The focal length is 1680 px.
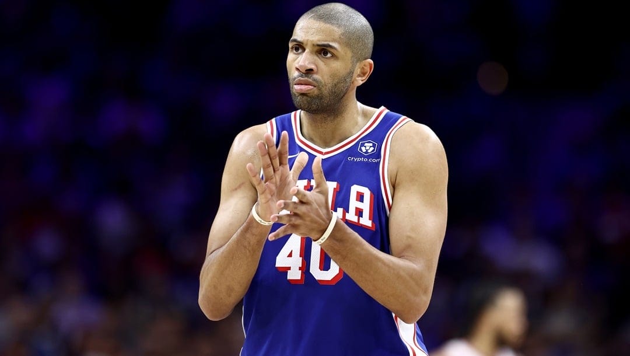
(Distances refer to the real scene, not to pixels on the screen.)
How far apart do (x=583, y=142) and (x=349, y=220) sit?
15326 millimetres

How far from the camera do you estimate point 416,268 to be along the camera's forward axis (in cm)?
767

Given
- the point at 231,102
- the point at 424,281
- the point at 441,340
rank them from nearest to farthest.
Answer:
the point at 424,281 < the point at 441,340 < the point at 231,102

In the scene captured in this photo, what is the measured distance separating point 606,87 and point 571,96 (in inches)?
19.8

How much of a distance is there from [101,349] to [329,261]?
10.4 m

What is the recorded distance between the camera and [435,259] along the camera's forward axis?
7.96m

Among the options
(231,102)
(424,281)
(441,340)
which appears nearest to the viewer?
(424,281)

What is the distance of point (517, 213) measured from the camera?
21516 millimetres

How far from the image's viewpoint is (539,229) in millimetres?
21297

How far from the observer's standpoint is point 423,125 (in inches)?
343

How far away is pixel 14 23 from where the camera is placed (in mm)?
24078

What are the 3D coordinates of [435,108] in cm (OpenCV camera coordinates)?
(168, -96, 2345)

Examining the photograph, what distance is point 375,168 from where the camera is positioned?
8320mm

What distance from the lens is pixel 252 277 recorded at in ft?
26.3

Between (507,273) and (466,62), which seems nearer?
(507,273)

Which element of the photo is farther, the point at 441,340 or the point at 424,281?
the point at 441,340

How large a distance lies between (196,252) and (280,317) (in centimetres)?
1301

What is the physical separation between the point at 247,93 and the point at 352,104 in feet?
49.2

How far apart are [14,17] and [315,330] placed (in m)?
17.0

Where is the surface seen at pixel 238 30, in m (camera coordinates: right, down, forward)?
(-1.12, -2.15, 24.50)

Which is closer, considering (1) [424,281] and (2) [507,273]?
(1) [424,281]

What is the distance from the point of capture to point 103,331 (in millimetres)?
18547

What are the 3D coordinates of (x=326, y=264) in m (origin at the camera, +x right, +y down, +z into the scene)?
(0.06, 0.41, 8.05)
